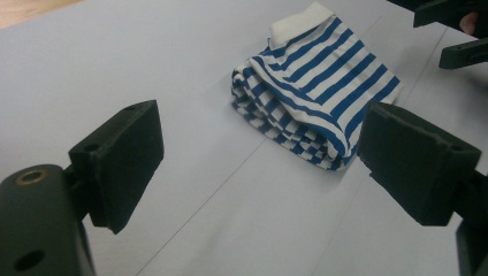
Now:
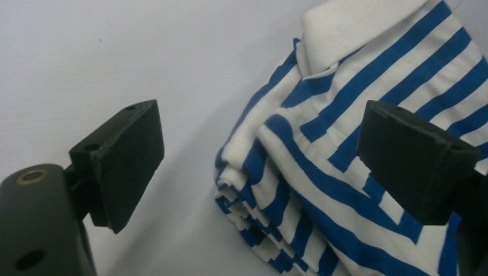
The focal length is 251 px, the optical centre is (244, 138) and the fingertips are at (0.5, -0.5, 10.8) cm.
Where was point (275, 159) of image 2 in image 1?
[257, 71]
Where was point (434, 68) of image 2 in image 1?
[336, 46]
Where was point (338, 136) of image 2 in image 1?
[288, 72]
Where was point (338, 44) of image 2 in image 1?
[286, 35]
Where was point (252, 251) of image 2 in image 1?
[249, 125]
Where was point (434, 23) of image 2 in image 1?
[334, 27]
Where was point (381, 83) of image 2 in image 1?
[310, 53]
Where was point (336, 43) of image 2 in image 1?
[285, 34]
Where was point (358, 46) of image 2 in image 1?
[296, 35]
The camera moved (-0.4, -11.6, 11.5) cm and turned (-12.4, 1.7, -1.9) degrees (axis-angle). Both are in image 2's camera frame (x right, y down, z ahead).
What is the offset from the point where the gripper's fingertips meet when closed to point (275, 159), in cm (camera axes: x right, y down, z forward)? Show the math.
Match in image 1: (257, 71)
Lens distortion: small
Without the rotation = (257, 71) rotated by (12.4, -1.7, 1.9) degrees = (254, 9)
Parallax in y = 9 - 159 = -150 px
Pixels from centre = 9 - 138 = -129 px
Depth = (focal length × move down - pixels from centre × move ahead) / parallax = (251 × (-11.6) - (-129) × 11.5) / (-150) = (-2911.6 - (-1483.5)) / (-150) = -1428.1 / (-150) = 9.5 cm
Right of the camera = (x - centre x) × depth / focal length = (275 - 244) × 9.5 / 251 = 1.2 cm
Down from the camera = (y - centre y) × depth / focal length = (159 - 138) × 9.5 / 251 = 0.8 cm
Offset = (right, down, depth) - fingertips = (1.2, 0.8, 9.5) - (0.5, -0.5, 10.8) = (0.7, 1.3, -1.3) cm
Between the fingers? yes
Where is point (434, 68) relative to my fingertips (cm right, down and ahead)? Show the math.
Match in image 1: (336, 46)
Lens distortion: small
Without the rotation = (336, 46) rotated by (12.4, -1.7, 1.9) degrees = (342, -17)
Parallax in x = 342 - 434 = -92 px
Pixels from centre = 342 - 244 = 98 px
Depth = (focal length × move right - pixels from centre × move ahead) / parallax = (251 × (-0.4) - 98 × 11.5) / (-92) = (-100.4 - 1127) / (-92) = -1227.4 / (-92) = 13.3 cm
Right of the camera ≈ 10.2 cm
Down from the camera ≈ -3.8 cm
Offset = (right, down, depth) - fingertips = (10.2, -3.8, 13.3) - (0.5, -0.5, 10.8) = (9.7, -3.3, 2.5) cm
Between the fingers? no
